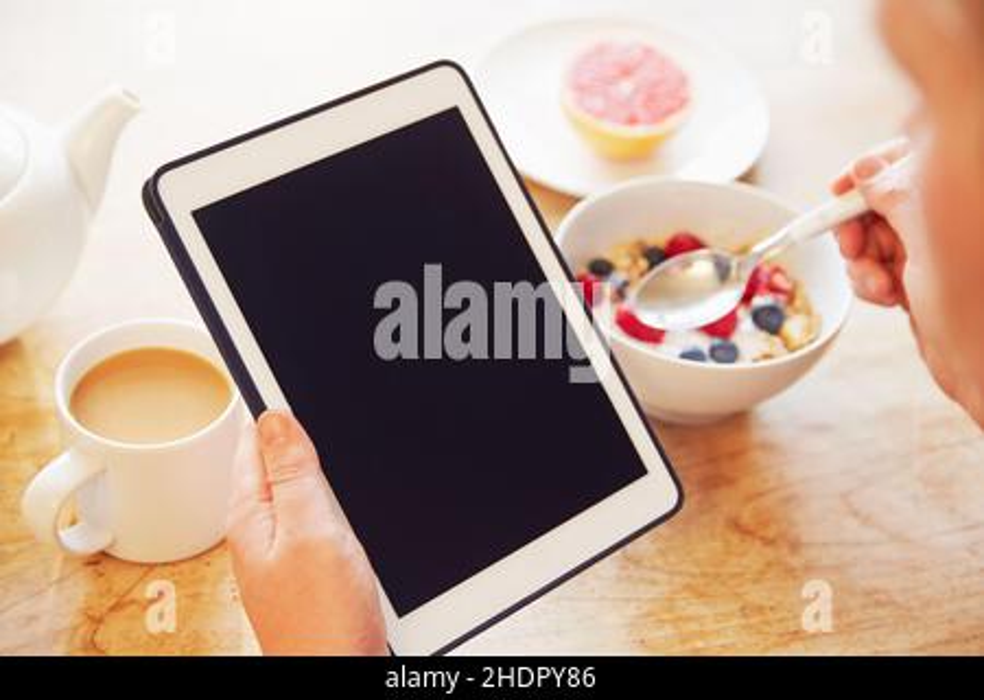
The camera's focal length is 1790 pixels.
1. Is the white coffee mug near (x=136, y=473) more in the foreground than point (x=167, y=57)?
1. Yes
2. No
1
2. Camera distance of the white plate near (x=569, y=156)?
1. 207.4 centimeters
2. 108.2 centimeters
2
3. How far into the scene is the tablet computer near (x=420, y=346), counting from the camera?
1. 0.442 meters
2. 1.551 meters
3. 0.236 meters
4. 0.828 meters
4
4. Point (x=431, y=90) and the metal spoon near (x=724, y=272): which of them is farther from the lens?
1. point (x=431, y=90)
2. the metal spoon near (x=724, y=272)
2
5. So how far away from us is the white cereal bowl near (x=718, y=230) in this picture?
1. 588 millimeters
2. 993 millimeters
2
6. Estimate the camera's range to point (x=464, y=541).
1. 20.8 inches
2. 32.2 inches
2
